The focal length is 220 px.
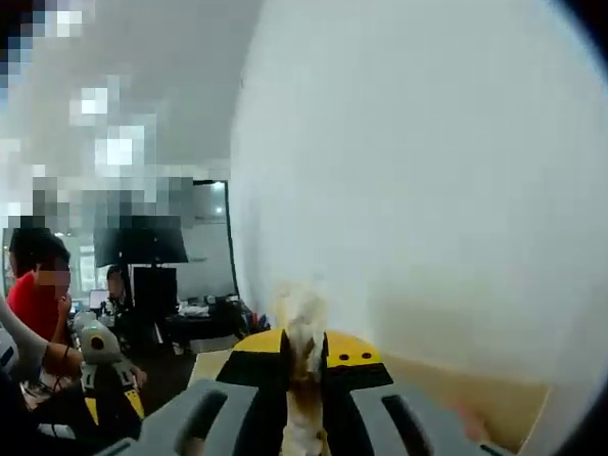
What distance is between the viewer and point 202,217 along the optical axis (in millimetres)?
2563

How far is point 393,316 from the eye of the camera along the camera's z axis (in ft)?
0.650

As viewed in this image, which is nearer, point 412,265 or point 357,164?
point 412,265

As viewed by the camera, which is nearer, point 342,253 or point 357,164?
point 357,164

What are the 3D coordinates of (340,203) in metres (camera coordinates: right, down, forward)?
(0.049, -0.032, 0.285)

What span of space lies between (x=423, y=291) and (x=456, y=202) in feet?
0.268

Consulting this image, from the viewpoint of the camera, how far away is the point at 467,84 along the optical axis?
0.323 ft

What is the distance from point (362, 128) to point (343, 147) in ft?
0.144

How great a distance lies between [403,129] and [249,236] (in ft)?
3.464

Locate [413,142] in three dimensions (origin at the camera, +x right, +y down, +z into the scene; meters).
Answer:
(0.096, -0.076, 0.163)

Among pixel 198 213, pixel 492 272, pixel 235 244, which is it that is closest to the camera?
pixel 492 272

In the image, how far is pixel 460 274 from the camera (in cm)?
12.9

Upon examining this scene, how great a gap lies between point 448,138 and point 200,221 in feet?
9.216

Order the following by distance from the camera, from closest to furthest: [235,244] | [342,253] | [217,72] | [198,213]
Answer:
1. [342,253]
2. [217,72]
3. [235,244]
4. [198,213]

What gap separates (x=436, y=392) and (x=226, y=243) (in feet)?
8.775

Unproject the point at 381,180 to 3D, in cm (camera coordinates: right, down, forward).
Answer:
(8.0, -4.9, 20.9)

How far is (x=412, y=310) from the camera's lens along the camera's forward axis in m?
0.174

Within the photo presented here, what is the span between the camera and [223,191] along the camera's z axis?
105.45 inches

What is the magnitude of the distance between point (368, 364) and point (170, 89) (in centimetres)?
191.5

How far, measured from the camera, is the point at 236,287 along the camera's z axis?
2.468 m

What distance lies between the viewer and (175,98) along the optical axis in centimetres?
129.1

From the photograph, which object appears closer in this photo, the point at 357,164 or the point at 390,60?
the point at 390,60

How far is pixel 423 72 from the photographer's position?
133 millimetres
